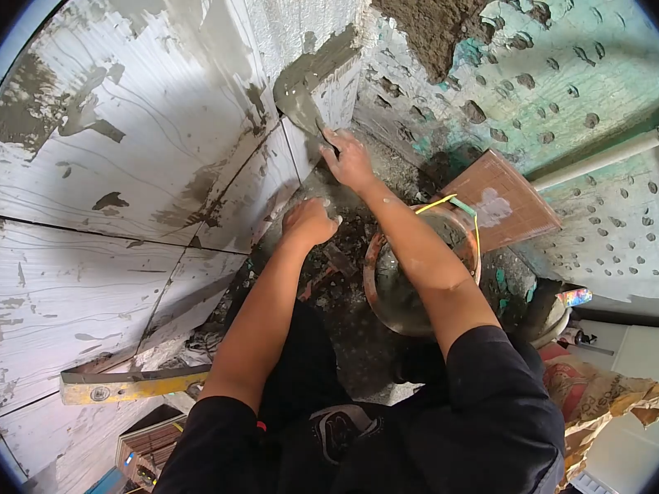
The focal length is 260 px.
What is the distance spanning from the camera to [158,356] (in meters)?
0.525

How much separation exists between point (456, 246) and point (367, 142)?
0.420 meters

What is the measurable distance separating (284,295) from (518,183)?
0.495 m

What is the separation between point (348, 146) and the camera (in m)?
0.405

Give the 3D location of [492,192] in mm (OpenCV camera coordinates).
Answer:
(369, -125, 481)

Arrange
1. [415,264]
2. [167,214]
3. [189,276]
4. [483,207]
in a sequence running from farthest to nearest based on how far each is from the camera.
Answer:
[483,207], [189,276], [415,264], [167,214]

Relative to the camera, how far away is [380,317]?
0.522 metres

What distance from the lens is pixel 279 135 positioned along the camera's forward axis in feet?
1.328

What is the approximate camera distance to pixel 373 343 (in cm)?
71.3

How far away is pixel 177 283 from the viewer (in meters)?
0.387

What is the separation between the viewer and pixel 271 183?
0.526 metres

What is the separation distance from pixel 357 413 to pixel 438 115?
58.5 cm

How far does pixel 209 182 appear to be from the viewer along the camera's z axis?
31.2cm

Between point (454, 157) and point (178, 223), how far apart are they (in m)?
0.613

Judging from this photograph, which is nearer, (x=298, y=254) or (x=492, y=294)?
(x=298, y=254)

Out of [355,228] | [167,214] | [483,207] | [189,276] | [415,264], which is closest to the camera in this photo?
[167,214]

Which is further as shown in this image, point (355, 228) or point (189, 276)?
point (355, 228)

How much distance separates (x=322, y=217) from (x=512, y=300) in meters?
0.763

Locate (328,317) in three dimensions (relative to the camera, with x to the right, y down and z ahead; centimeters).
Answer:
(-0.4, 20.2, 71.1)

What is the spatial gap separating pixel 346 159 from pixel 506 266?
27.62 inches

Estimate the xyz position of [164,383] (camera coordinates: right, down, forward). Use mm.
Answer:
(-280, 229, 315)

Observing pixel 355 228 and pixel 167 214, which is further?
pixel 355 228

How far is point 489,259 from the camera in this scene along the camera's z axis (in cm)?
73.0
